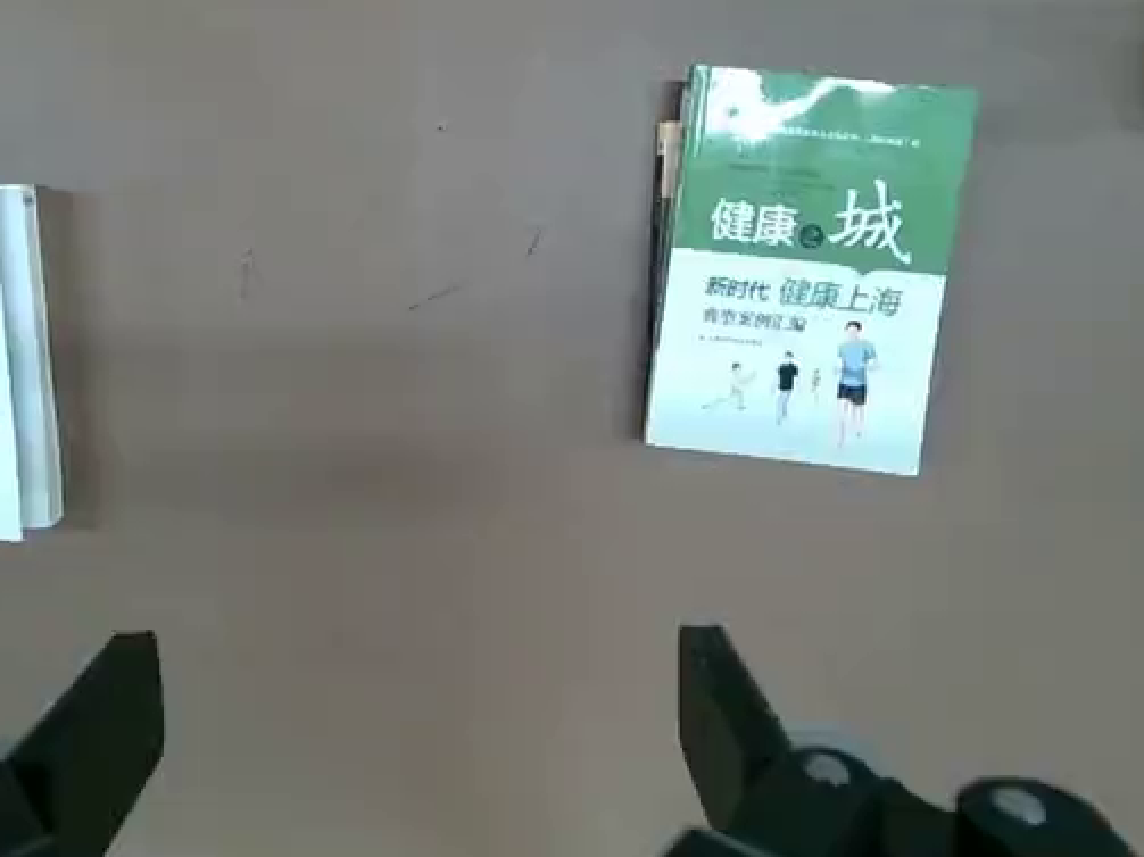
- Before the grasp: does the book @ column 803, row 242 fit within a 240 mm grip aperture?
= Yes.
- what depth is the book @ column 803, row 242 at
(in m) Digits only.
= 0.544
